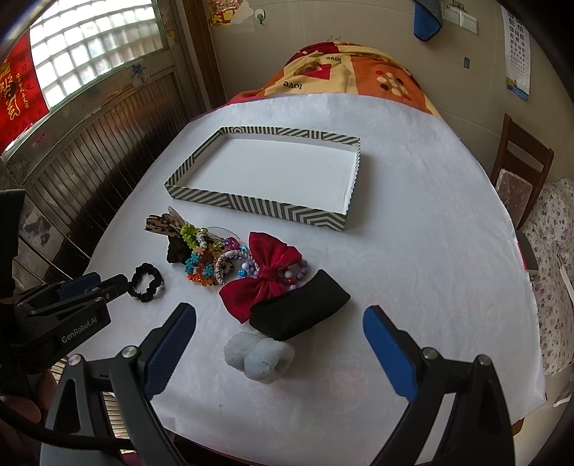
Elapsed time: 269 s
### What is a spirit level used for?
It is used to check whether a surface is perfectly horizontal or vertical.

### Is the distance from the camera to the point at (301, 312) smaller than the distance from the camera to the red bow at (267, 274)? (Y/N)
Y

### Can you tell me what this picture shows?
A black gripper reaches over a pale table holding a shallow white tray with a striped rim and a cluster of hair accessories and beaded jewellery.

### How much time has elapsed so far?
269 seconds

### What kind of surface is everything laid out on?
The things are laid out on a table with a smooth, pale top.

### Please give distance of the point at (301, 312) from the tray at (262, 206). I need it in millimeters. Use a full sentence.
The point at (301, 312) and the tray at (262, 206) are 175 mm apart.

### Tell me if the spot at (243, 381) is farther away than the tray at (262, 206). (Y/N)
N

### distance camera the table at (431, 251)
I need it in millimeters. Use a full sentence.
From the look of it, the table at (431, 251) is 270 mm from the camera.

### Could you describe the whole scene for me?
A pale table fills most of the view, with an empty white tray toward the back and a group of colourful beads, a red bow, a black piece of fabric and a fluffy pale scrunchie in front of it. A brightly patterned orange and red cloth lies at the far end, and a wooden chair stands to the right. Black gripper fingers reach in from the bottom, and another black device is at the left edge.

